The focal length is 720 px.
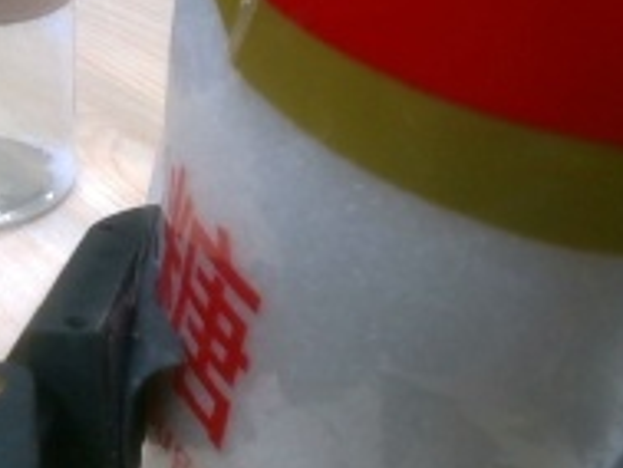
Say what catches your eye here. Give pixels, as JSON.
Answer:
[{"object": "bag", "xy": [548, 225]}]

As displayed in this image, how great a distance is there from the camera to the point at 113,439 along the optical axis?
74mm

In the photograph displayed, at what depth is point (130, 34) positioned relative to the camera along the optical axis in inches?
16.04

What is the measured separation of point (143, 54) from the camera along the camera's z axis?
38.7cm

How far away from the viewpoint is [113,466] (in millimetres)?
74

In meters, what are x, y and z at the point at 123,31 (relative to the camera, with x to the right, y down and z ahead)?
(-0.110, -0.119, 0.409)

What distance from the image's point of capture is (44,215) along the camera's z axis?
25.5 centimetres

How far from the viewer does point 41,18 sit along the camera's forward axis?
0.707 ft

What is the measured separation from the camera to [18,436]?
2.44 inches

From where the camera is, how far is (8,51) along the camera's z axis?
0.212 m
